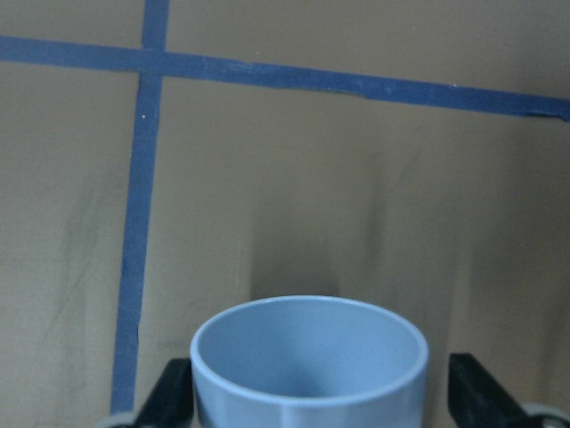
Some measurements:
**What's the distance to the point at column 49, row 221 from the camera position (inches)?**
6.9

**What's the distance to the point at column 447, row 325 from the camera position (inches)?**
7.3

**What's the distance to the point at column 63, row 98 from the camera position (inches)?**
6.8

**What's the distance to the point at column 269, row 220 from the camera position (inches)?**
7.1

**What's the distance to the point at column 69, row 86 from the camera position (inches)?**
6.8

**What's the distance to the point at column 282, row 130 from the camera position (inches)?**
7.0

